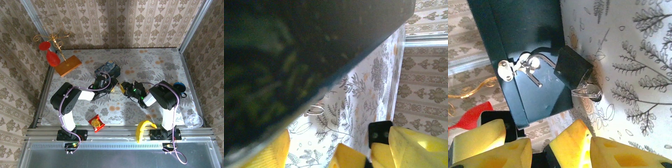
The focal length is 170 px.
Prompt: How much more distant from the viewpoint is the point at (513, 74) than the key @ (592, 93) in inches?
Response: 1

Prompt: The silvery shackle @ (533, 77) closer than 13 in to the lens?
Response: yes

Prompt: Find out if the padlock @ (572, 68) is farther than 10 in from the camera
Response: no

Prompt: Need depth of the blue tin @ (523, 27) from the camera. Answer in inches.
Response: 6

